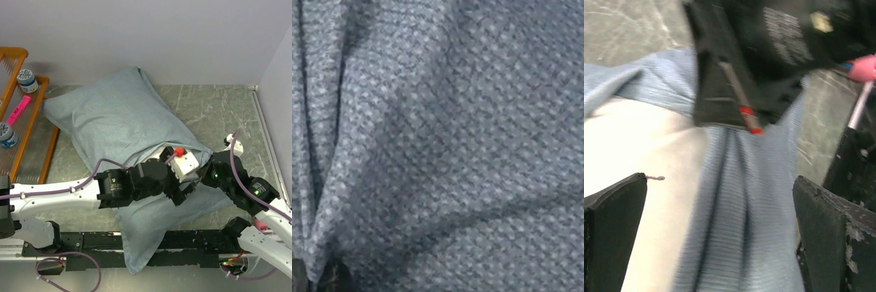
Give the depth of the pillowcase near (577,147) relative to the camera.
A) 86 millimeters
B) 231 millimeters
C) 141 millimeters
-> C
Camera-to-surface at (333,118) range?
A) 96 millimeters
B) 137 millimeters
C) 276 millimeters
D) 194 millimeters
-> B
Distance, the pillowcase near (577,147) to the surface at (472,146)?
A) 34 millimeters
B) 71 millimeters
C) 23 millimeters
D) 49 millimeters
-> C
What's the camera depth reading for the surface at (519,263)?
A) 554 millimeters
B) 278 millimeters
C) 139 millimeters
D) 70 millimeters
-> C
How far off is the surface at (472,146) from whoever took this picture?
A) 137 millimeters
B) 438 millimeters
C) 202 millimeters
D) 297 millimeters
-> A
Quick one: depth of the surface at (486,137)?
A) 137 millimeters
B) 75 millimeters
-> A
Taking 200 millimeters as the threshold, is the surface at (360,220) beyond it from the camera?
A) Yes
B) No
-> B
